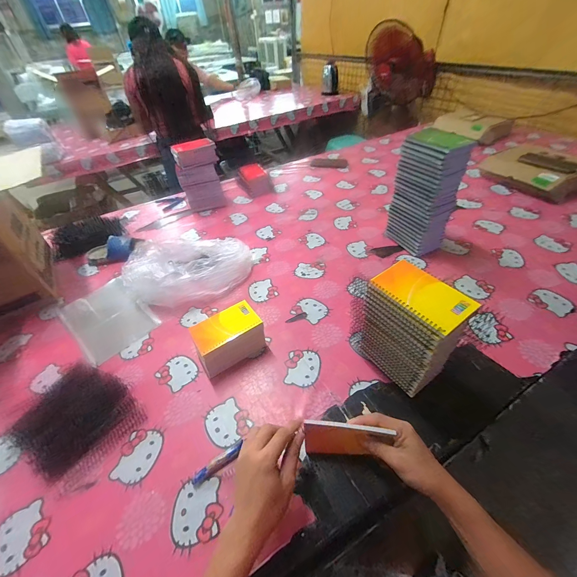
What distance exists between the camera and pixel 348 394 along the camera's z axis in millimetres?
521

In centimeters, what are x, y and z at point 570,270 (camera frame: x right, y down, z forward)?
(73.4, -4.6, 73.1)

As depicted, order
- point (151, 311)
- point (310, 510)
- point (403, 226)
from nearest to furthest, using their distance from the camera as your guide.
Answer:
point (310, 510) < point (151, 311) < point (403, 226)

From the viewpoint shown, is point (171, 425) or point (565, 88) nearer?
point (171, 425)

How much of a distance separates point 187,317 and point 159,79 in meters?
1.561

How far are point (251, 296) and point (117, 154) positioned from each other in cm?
166.1

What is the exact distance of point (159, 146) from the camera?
73.18 inches

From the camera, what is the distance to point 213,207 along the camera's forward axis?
1.067 metres

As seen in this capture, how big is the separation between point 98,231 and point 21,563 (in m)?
0.905

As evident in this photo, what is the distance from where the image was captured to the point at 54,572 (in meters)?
0.379

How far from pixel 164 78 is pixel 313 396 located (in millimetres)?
1867

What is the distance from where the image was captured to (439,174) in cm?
62.8

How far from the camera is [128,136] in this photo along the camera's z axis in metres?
1.903

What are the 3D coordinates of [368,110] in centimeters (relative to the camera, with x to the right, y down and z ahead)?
(67.2, -149.6, 235.2)

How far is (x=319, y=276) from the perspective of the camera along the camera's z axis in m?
0.764

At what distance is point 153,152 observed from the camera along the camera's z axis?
6.373ft

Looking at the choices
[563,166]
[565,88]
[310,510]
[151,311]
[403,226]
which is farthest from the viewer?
[565,88]

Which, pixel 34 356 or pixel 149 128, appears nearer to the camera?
pixel 34 356

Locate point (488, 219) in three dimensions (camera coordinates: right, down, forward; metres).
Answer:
(0.656, -0.226, 0.918)

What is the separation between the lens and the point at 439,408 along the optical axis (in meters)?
0.505

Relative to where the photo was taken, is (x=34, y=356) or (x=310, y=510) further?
(x=34, y=356)

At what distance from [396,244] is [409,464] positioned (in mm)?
600

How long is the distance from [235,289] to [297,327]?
20.1 centimetres
